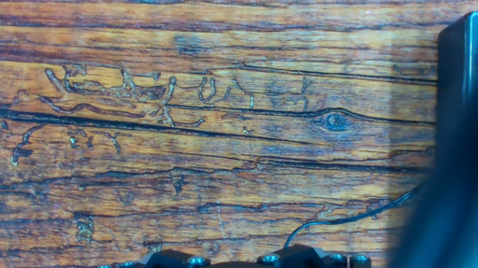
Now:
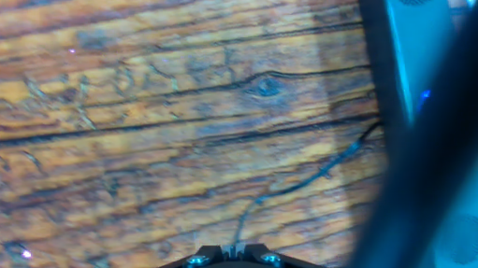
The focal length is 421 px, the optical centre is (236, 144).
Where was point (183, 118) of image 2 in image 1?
[253, 134]
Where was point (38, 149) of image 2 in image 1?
[120, 134]
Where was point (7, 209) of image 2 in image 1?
[82, 182]
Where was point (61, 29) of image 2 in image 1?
[161, 29]
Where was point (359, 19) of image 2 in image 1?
[434, 77]
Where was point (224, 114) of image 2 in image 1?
[291, 138]
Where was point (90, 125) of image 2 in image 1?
[170, 122]
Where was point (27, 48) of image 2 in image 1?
[128, 40]
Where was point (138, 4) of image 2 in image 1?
[235, 21]
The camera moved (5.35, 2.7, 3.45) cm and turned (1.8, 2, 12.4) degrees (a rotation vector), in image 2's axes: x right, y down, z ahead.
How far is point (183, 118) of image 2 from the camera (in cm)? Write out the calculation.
Match in image 1: (253, 134)
Lens distortion: small
Corrected for the turn = (253, 134) rotated by (-1.8, -2, -12.4) degrees = (237, 145)
Parallax in x = 237 - 183 = 54 px
Pixels from centre = 237 - 236 = 1 px
Depth = (focal length · move right - pixels from centre · move ahead) / parallax = (421 · 5.35 - 1 · 3.45) / 54 = (2252.35 - 3.45) / 54 = 2248.9 / 54 = 41.6 cm
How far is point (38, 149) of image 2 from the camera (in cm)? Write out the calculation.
Match in image 1: (120, 134)
Lens distortion: small
Corrected for the turn = (120, 134) rotated by (-1.8, -2, -12.4) degrees = (106, 174)
Parallax in x = 106 - 38 = 68 px
Pixels from centre = 106 - 236 = -130 px
Depth = (focal length · move right - pixels from centre · move ahead) / parallax = (421 · 5.35 - (-130) · 3.45) / 68 = (2252.35 - (-448.5)) / 68 = 2700.85 / 68 = 39.7 cm
